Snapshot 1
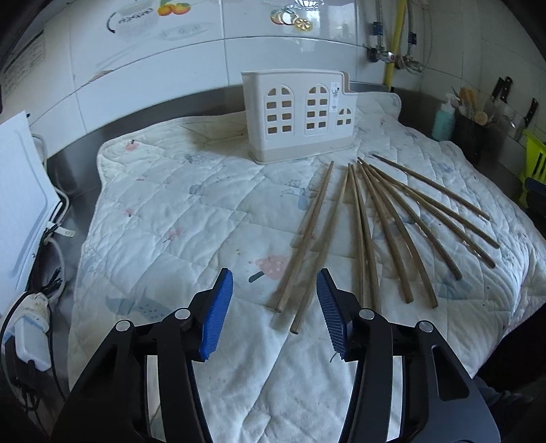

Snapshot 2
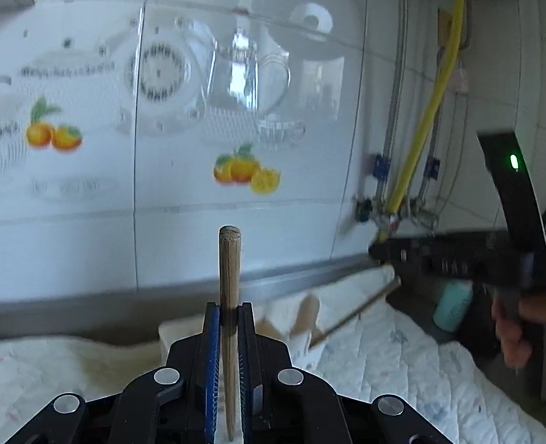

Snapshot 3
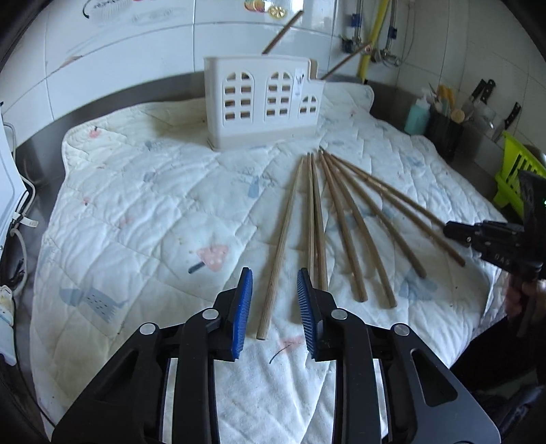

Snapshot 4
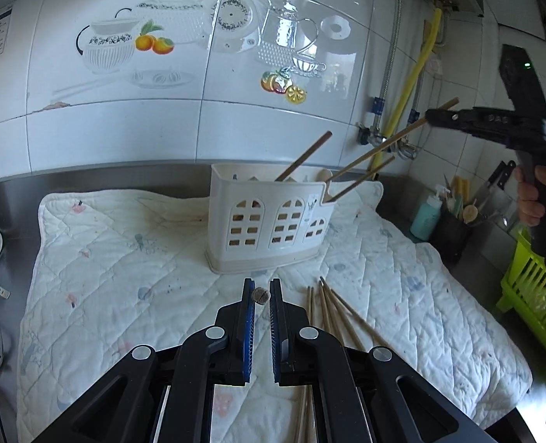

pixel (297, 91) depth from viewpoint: 41.2 centimetres
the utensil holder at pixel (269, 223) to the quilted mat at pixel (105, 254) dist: 25.5 centimetres
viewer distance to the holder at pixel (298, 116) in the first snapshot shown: 28.3 centimetres
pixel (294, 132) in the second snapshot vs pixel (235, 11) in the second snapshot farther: pixel (294, 132) in the second snapshot
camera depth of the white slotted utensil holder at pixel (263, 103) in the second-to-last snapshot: 26.7 centimetres
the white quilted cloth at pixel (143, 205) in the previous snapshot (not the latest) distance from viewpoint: 20.2 centimetres
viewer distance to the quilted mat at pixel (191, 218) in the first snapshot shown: 22.9 centimetres
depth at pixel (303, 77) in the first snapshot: 24.1 centimetres
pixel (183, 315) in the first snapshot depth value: 7.3 centimetres
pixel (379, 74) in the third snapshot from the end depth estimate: 48.6 centimetres
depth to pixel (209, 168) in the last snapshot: 40.1 centimetres
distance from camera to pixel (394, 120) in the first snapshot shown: 50.8 centimetres
